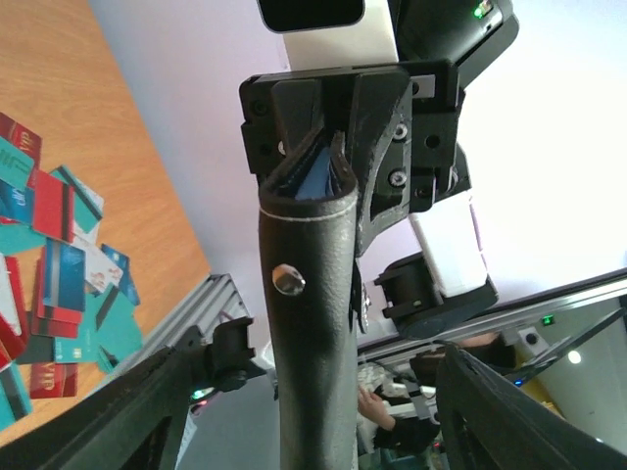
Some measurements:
**Is the blue card at pixel (x=16, y=406) to the left or right of the gripper in the image?**
Left.

**To widen the gap from the red VIP card at pixel (x=53, y=381), which vertical direction should the gripper move in the picture?**
Up.

**The location of the red VIP card at pixel (x=53, y=381): how do I move the blue card at pixel (x=16, y=406) there, using the camera's left/right, up/down and forward/back? Give it in centimetres.**
0.6cm to the right, then 0.7cm up, then 4.2cm forward.

